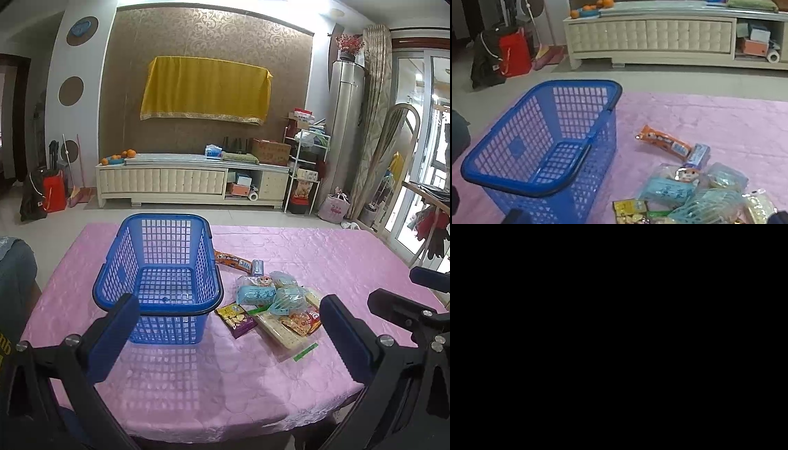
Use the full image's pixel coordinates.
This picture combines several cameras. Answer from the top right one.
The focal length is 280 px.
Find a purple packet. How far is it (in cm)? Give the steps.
Position in the image: (632, 221)
Endpoints: (616, 222), (648, 217)
Size in the image = sqrt((648 - 616)^2 + (222 - 217)^2) = 32 px
Physical size ≈ 4.5 cm
Depth = focal length * physical size / size in the image = 280 * 4.5 / 32 = 39.4 cm
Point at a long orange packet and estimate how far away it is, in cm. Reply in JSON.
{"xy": [663, 141], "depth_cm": 48.0}
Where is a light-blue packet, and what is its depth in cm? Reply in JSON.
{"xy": [668, 189], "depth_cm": 38.2}
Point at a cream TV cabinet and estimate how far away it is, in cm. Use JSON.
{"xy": [693, 37], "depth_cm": 158.0}
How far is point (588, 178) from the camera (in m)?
0.355
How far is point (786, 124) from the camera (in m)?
0.527
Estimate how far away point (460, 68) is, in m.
2.175
